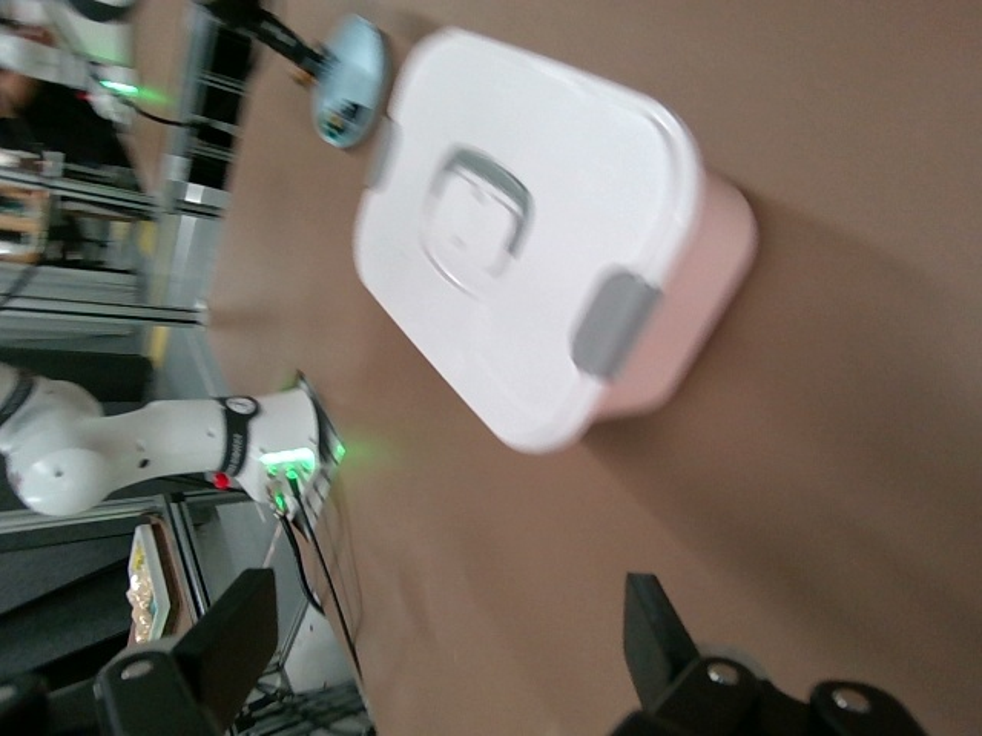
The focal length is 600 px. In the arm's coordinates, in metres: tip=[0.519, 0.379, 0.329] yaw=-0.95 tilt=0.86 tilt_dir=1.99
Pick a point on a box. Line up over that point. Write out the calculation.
Box: pixel (522, 230)
Going straight down, the gripper lands at: (857, 468)
Offset right in the picture ≈ -0.158 m
Offset up in the picture ≈ 0.164 m
Picture right, in the arm's axes = (cos(yaw), sin(yaw)) = (cos(-0.95), sin(-0.95)) = (0.582, -0.813)
Picture up, in the arm's axes = (-sin(yaw), cos(yaw)) = (0.813, 0.582)
Move = offset right * picture right + offset up * picture up = -0.158 * (0.582, -0.813) + 0.164 * (0.813, 0.582) = (0.041, 0.224) m
Goal = tip + move = (0.519, 0.379) + (0.041, 0.224) = (0.560, 0.603) m
Length of the move = sqrt(0.041^2 + 0.224^2) = 0.228 m
Lined up to begin with (within 0.02 m)? 0.228 >= 0.02, so no
